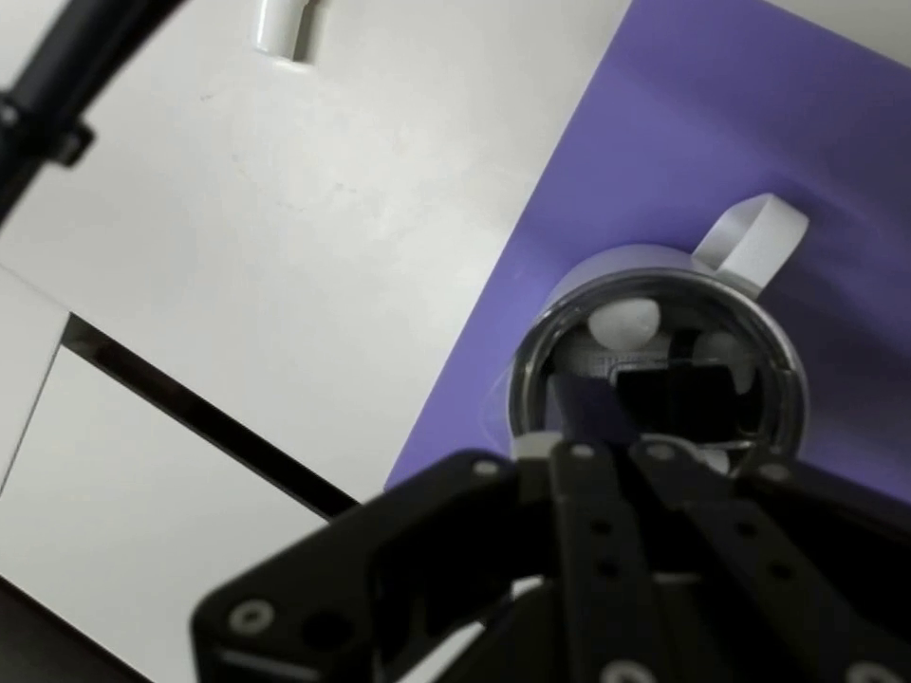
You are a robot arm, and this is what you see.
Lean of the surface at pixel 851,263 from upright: 89°
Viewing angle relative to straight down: 18°
